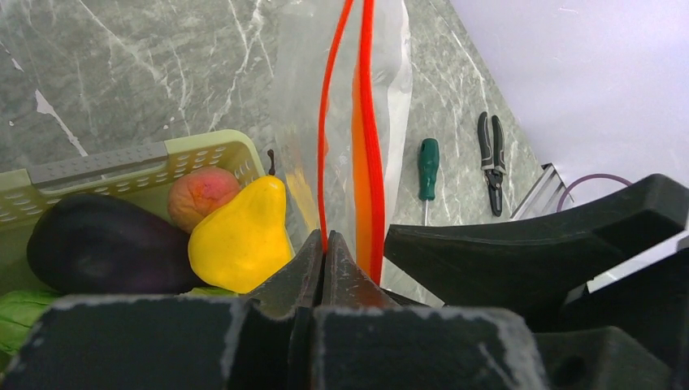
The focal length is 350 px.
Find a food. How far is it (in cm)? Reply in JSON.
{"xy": [201, 191], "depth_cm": 27.6}
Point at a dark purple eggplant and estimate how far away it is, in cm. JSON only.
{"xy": [104, 248], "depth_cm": 23.3}
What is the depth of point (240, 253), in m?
0.237
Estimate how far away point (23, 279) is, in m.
0.258
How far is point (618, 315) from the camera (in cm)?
9.8
